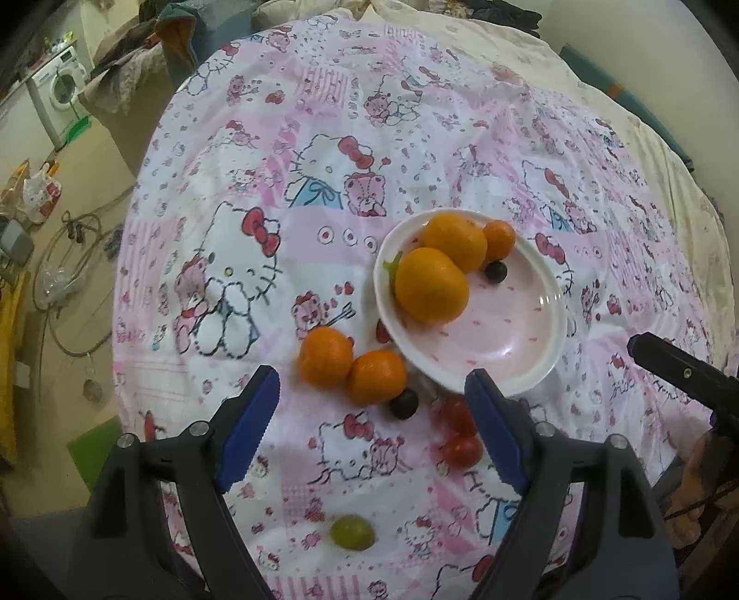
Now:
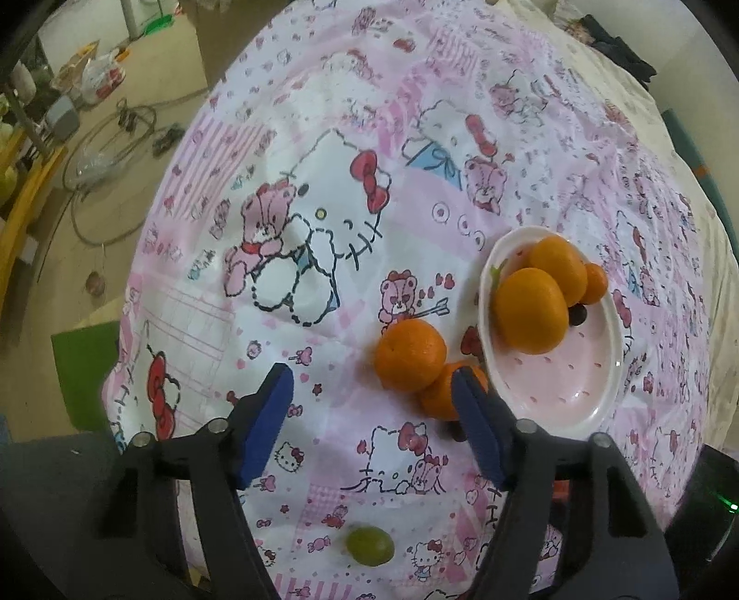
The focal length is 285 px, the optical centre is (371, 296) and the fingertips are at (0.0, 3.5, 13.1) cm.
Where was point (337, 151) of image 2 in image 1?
[229, 218]
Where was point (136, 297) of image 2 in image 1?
[122, 379]
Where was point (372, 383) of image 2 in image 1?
[305, 389]
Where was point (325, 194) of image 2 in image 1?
[228, 255]
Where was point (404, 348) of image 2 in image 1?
[314, 354]
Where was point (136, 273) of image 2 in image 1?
[117, 360]
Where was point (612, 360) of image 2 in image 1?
[550, 300]
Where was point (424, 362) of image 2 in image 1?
[334, 360]
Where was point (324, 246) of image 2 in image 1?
[237, 294]
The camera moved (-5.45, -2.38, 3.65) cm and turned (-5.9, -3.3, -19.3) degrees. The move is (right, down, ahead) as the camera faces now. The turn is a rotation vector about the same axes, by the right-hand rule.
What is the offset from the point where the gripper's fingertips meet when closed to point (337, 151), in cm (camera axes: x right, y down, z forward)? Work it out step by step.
Same point in image 1: (229, 218)
Lens distortion: too large to triangulate
Depth by eye ~ 18.1 cm
Right of the camera ~ -2.4 cm
Down from the camera ~ -10.2 cm
From the fingertips = (right, down, depth) - fingertips = (-2.4, -10.2, 18.1) - (0.0, 3.5, 13.1) = (-2.4, -13.7, 5.0) cm
Between the fingers? no
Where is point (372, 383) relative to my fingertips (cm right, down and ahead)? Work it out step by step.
Same point in image 1: (305, 389)
Lens distortion: too large to triangulate
Depth by eye ~ 17.1 cm
Right of the camera ~ 0.1 cm
Down from the camera ~ 5.4 cm
From the fingertips = (right, down, depth) - fingertips = (0.1, 5.4, 17.1) - (0.0, 3.5, 13.1) = (0.1, 1.9, 4.0) cm
Between the fingers? no
